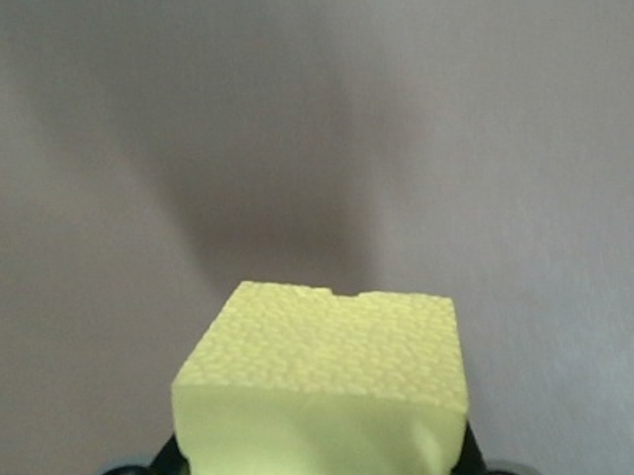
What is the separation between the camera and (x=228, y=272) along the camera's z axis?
260mm

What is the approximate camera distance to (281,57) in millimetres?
236

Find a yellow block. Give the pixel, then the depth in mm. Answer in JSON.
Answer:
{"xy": [325, 430], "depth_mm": 122}

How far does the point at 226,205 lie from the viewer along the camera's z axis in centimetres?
25.3

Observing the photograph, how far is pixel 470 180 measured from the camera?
0.780 feet

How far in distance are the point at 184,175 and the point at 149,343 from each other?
74 millimetres

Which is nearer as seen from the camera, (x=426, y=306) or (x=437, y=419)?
(x=437, y=419)

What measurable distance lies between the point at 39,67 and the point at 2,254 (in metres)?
0.080

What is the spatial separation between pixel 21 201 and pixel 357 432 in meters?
0.198

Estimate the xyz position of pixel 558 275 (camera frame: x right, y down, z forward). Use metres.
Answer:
(0.096, 0.015, 0.243)

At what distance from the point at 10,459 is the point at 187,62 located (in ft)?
0.642

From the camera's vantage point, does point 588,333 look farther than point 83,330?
No

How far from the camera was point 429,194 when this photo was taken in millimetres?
241

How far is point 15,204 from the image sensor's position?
0.264 m

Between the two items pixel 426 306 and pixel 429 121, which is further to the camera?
pixel 429 121

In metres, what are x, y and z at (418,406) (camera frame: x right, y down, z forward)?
(0.019, 0.032, 0.118)

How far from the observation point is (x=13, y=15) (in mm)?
245

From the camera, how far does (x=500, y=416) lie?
260mm
